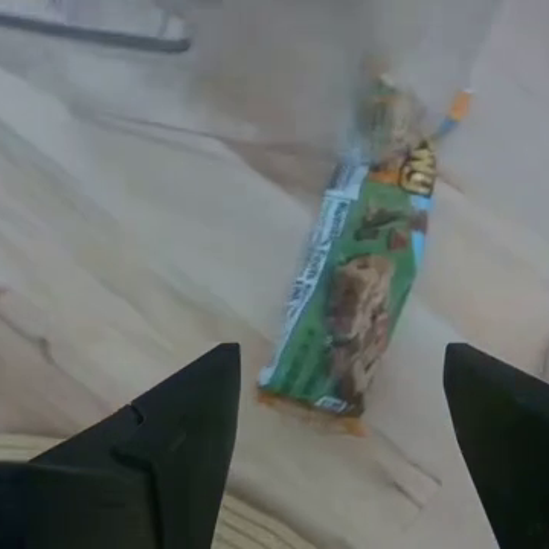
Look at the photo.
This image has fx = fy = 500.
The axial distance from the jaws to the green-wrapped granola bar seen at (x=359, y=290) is 0.051 metres.
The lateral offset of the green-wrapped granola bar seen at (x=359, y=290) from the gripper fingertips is 0.009 metres right.
